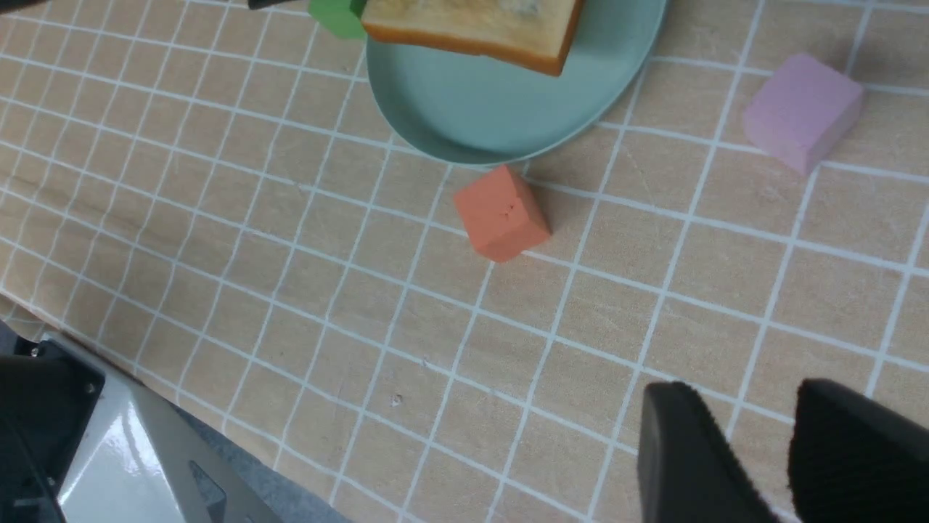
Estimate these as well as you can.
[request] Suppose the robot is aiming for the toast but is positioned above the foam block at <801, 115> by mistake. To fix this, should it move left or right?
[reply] left
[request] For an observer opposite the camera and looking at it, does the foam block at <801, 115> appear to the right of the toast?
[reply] no
